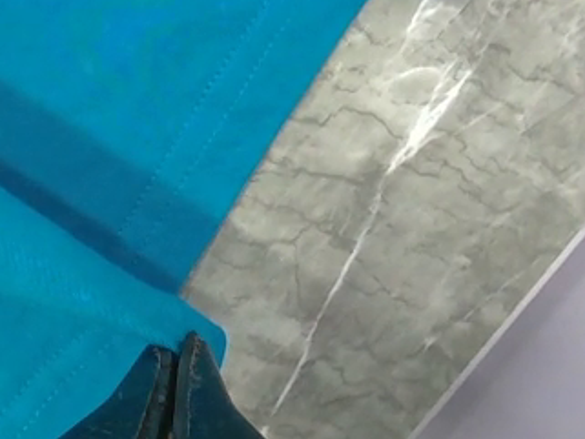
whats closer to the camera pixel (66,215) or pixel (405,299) Pixel (66,215)
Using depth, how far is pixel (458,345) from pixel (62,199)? 11.8 cm
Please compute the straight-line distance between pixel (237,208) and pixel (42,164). 4.9 cm
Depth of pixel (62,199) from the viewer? 16.8 cm
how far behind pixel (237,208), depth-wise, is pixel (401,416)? 3.0 cm
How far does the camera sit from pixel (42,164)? 16.5 cm
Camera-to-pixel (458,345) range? 21.1 cm
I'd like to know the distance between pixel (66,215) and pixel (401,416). 11.3 cm
